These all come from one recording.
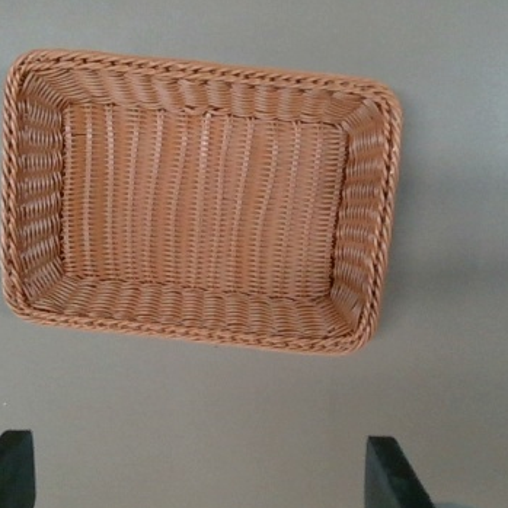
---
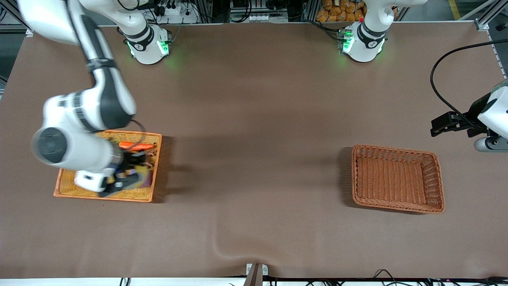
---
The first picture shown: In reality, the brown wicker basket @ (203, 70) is 9.6 inches wide.
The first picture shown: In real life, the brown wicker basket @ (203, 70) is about 13.6 inches long.
